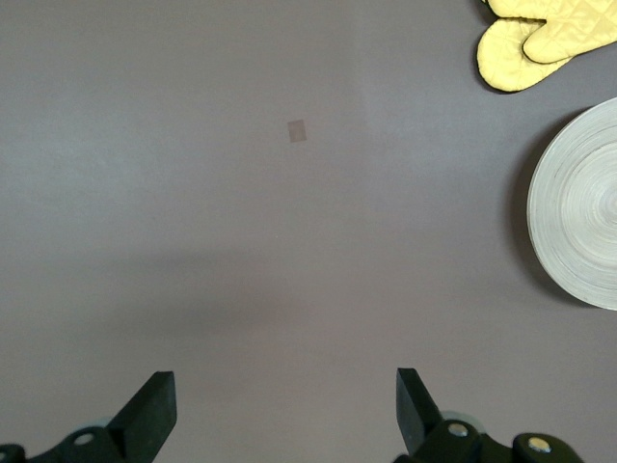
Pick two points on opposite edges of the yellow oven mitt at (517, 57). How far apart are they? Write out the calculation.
Real span ≈ 9.9 cm
Endpoints: (493, 24), (536, 82)
Apparent span = √((536 − 493)² + (82 − 24)²) = 72 px
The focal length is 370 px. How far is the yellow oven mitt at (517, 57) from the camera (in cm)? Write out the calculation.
Distance from the camera = focal length × real span ÷ apparent span = 370 × 9.9 ÷ 72 = 50.9 cm
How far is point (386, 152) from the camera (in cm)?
54.3
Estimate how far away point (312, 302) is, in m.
0.574
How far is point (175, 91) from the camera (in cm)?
54.0
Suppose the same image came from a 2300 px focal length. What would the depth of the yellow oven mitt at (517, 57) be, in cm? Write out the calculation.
Distance from the camera = focal length × real span ÷ apparent span = 2300 × 9.9 ÷ 72 = 316.2 cm
